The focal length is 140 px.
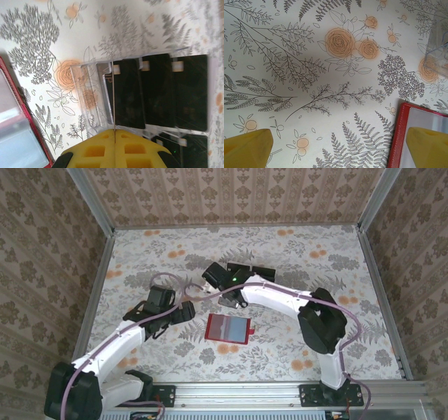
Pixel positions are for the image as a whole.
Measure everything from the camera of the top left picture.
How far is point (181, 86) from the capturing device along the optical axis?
0.478 ft

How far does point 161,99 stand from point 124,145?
92 mm

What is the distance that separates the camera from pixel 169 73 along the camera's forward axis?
0.453 feet

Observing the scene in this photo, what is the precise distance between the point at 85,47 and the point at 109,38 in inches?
1.59

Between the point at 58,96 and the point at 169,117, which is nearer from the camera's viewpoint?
the point at 169,117

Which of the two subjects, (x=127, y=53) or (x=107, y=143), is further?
(x=127, y=53)

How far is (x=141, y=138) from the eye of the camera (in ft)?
0.250

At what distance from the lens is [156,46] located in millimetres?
249

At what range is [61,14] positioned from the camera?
164 millimetres

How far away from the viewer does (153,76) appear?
0.472 feet

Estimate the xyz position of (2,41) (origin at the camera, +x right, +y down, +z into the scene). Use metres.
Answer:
(-0.115, -0.044, 0.140)

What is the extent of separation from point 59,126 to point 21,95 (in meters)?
0.061

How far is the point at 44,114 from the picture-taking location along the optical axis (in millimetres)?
171

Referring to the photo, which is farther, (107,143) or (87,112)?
(87,112)

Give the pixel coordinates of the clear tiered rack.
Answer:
(93,98)

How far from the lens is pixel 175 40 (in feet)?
0.892

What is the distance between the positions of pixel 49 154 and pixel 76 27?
0.171 metres

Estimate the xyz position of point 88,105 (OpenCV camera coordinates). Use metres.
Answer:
(-0.036, 0.032, 0.198)
